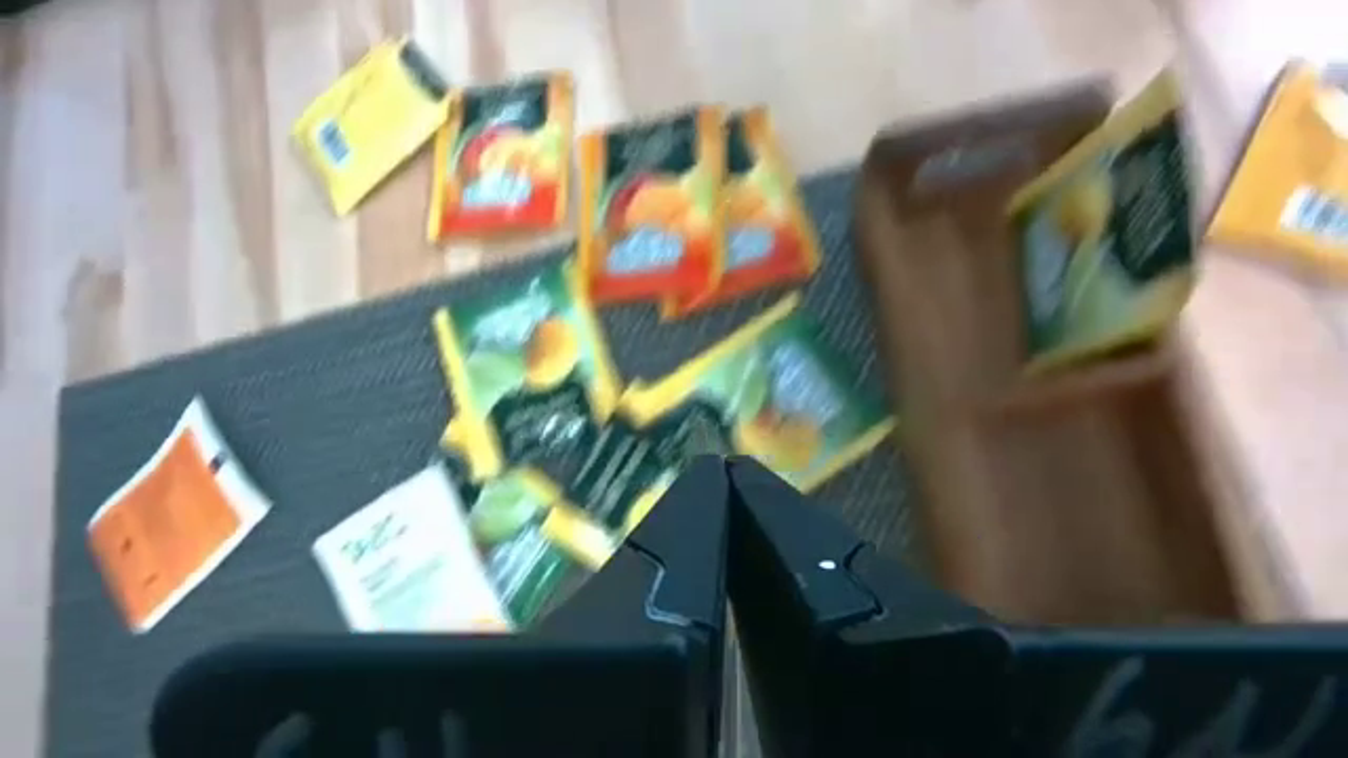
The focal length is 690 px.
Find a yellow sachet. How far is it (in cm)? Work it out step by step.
Location: (371, 118)
Endpoints: (317, 169), (430, 65)
Span in the image = √((430 − 317)² + (169 − 65)²) = 154 px
True span ≈ 7.5 cm
Depth = focal length × true span / span in the image = 690 × 7.5 / 154 = 33.6 cm
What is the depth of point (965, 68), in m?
0.274
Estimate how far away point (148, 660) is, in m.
0.293
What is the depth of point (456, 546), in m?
0.265
